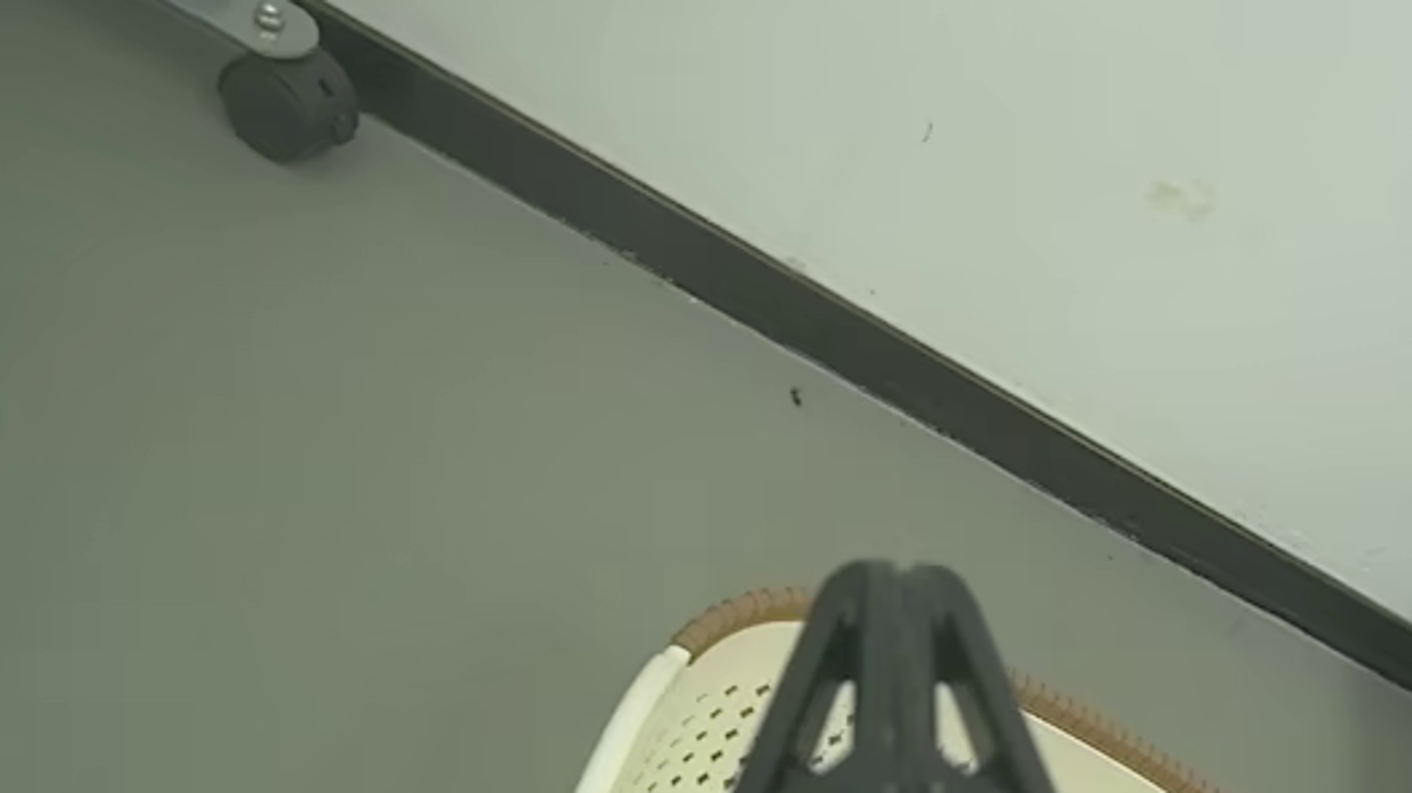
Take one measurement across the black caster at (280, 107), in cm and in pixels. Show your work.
True span ≈ 6.4 cm
Endpoints: (227, 110), (355, 105)
Span in the image = √((355 - 227)² + (110 - 105)²) = 128 px
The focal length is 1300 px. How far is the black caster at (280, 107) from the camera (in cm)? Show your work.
Distance from the camera = focal length · true span / span in the image = 1300 · 6.4 / 128 = 65.0 cm
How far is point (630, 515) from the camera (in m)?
0.639
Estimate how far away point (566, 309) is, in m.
0.696
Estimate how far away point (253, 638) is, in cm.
51.4
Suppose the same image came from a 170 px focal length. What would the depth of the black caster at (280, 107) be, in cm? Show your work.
Distance from the camera = focal length · true span / span in the image = 170 · 6.4 / 128 = 8.5 cm
